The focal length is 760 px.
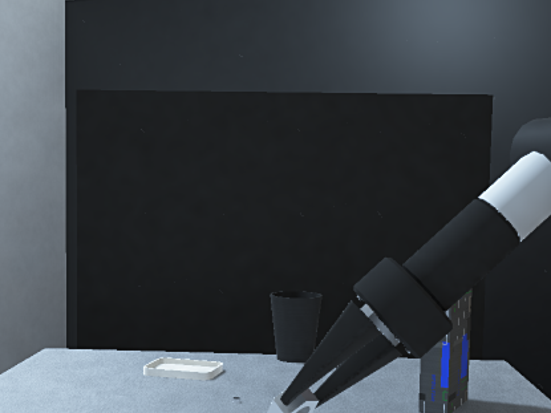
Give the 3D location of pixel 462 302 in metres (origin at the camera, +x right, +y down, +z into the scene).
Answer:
(0.244, 0.125, 0.988)

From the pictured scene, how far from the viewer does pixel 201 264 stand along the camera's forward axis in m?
1.525

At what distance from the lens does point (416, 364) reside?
124.2 cm

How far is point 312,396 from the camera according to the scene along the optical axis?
22.06 inches

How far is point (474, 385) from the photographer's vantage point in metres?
1.108

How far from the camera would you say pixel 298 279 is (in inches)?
59.69

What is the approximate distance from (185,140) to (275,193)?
0.208 metres

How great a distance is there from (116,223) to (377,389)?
69.1cm

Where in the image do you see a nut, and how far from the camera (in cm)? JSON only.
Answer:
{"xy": [292, 411], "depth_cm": 54.4}

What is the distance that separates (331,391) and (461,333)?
0.458m

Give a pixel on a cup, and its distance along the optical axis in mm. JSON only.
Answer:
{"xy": [295, 324], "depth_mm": 1229}

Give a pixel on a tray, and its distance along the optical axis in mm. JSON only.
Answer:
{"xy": [183, 368], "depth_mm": 1172}

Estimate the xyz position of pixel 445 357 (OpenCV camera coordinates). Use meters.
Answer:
(0.214, 0.191, 0.947)

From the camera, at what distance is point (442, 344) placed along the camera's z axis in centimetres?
94.9

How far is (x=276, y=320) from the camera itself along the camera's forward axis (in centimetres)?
124.6

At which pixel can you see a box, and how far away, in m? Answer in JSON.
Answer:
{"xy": [448, 364], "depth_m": 0.946}

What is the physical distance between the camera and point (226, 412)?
37.44 inches
